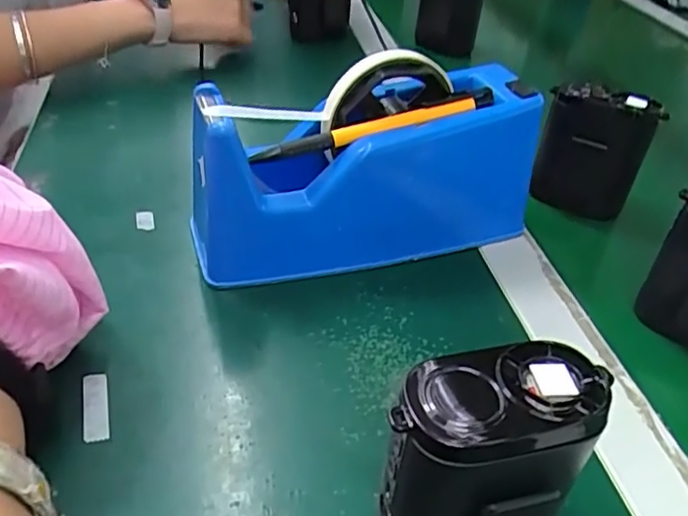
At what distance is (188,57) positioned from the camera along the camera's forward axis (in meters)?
0.626

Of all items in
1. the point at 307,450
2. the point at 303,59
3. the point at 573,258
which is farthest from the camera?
the point at 303,59

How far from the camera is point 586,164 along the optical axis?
42.1 cm

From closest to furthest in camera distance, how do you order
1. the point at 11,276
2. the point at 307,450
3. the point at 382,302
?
the point at 11,276 < the point at 307,450 < the point at 382,302

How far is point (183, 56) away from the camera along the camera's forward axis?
622 mm

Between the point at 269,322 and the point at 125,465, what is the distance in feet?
0.342

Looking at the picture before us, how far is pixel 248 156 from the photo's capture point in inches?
12.50

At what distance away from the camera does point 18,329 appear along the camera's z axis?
0.799 feet

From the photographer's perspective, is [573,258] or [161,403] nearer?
[161,403]

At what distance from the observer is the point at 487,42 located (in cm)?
125.9

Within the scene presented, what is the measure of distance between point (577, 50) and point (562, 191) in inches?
39.35

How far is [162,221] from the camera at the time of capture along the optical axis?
1.272 feet

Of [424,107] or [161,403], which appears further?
[424,107]

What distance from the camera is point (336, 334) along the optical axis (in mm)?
319

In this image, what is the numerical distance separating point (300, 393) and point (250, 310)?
0.064 meters

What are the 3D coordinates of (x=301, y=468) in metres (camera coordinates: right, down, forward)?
(-0.018, 0.089, 0.255)

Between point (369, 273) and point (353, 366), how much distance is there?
0.073 metres

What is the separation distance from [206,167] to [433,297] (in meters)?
0.146

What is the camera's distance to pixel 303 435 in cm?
26.7

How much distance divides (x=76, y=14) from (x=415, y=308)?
46.7 cm

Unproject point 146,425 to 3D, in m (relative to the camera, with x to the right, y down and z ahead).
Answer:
(-0.088, 0.074, 0.268)

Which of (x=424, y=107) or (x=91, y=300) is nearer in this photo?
(x=91, y=300)

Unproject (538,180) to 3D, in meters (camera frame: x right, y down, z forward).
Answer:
(0.144, -0.057, 0.446)
